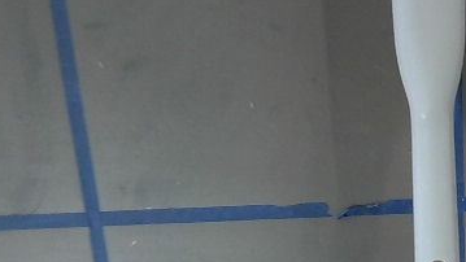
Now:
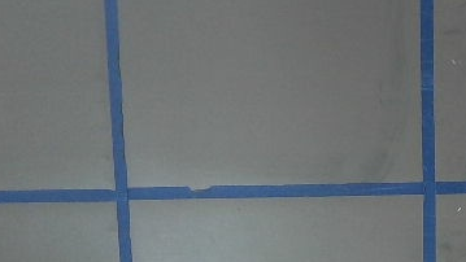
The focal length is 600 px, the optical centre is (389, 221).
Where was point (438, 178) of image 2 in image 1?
[103, 207]
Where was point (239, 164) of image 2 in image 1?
out of view
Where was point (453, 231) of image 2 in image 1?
out of view
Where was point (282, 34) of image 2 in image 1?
out of view
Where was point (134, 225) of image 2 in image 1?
out of view
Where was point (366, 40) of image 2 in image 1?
out of view
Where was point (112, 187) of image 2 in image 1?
out of view
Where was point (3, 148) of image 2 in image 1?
out of view
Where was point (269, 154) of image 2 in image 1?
out of view
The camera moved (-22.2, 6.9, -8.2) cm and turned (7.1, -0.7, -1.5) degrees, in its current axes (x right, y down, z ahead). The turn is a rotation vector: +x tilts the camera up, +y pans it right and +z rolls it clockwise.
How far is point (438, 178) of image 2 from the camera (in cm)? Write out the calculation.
Match in image 1: (103, 207)
Lens distortion: small
Without the rotation = (103, 207) rotated by (-7.1, 0.7, 1.5) degrees = (110, 274)
Parallax in x = 110 − 438 = -328 px
Pixels from centre = 110 − 389 = -279 px
Depth = (focal length × move right − pixels from centre × move ahead) ÷ parallax = (600 × (-22.2) − (-279) × (-8.2)) ÷ (-328) = (-13320 − 2287.8) ÷ (-328) = -15607.8 ÷ (-328) = 47.6 cm
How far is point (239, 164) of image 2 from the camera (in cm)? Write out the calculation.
Match in image 1: out of view, so can't triangulate
Depth by eye ≈ 47.6 cm
